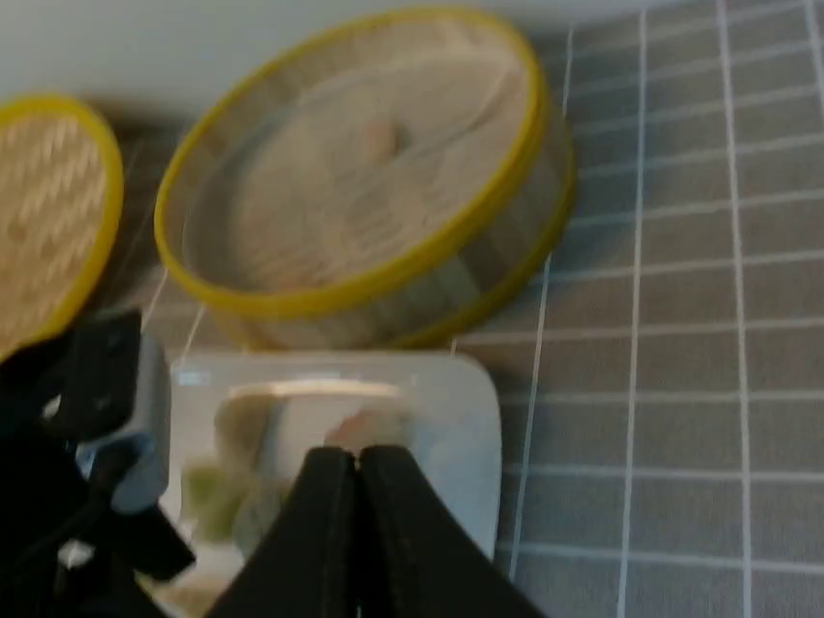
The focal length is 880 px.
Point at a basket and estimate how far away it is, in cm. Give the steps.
Location: (367, 190)
Endpoints: (178, 281), (555, 107)
Size in the image = √((555 − 178)² + (281 − 107)²) = 415 px
Actual size ≈ 24.0 cm
Distance from the camera = focal length × actual size / size in the image = 880 × 24.0 / 415 = 50.9 cm
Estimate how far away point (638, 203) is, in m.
0.485
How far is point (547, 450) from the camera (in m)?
0.422
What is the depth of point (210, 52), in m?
0.700
